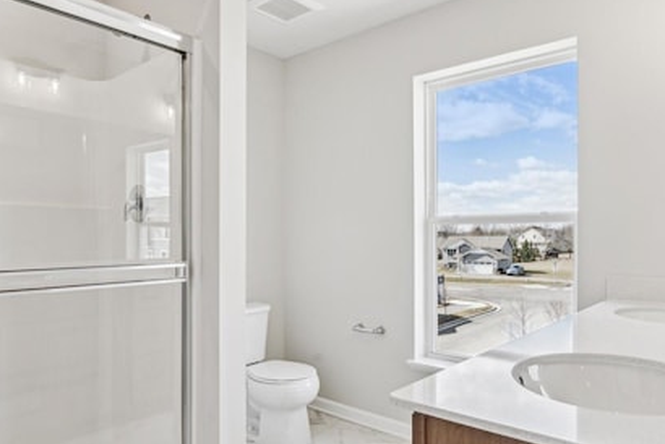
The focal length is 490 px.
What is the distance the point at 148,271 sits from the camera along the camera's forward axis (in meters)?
1.87

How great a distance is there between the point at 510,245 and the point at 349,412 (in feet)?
4.68

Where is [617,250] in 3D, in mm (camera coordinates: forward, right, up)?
(2137, 1234, -127)

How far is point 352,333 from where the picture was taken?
3.08 m

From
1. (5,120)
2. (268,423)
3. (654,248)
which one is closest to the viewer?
(5,120)

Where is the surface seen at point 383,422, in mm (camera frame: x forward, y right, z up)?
(2878, 303, -1195)

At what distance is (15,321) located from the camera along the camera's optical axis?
1.90 metres

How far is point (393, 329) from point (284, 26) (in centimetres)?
192

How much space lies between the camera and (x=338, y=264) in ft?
10.4

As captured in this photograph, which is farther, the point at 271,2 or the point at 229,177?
the point at 271,2

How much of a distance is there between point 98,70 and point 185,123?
0.36 m

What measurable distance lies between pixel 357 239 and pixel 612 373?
79.0 inches

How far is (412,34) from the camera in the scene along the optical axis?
2.88 meters

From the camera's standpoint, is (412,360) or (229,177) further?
(412,360)

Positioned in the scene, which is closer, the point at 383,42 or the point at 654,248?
the point at 654,248

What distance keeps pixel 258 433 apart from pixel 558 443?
2.29 m

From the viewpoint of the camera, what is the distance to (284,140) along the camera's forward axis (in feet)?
11.6

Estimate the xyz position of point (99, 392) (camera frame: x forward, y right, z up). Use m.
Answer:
(1.96, -0.94, -0.69)

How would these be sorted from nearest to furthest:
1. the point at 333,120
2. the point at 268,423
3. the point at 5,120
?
the point at 5,120, the point at 268,423, the point at 333,120

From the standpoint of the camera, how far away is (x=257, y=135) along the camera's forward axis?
11.0ft

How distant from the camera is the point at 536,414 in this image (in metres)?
0.83

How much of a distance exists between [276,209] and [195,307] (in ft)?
5.30

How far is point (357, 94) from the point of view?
3.12 metres
